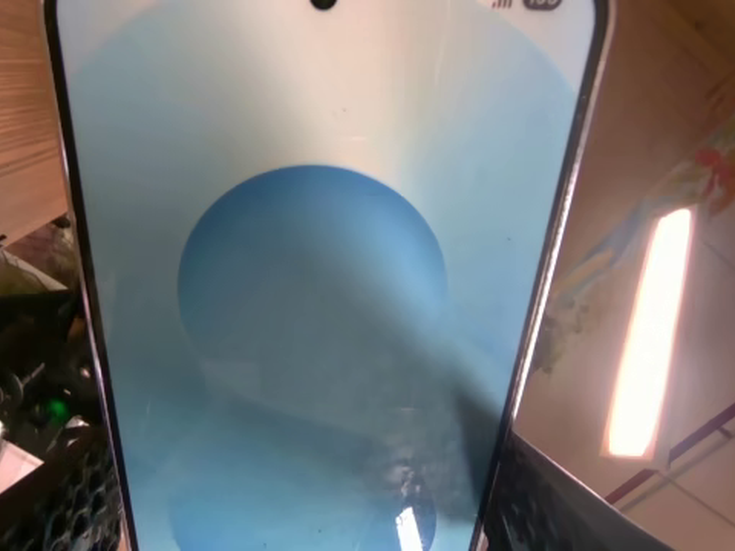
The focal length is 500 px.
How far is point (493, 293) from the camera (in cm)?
7.5
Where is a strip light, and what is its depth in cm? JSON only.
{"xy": [648, 346], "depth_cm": 166.4}
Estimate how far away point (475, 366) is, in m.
0.079
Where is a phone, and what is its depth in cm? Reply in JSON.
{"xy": [322, 144], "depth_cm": 6.8}
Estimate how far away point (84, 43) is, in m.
0.063
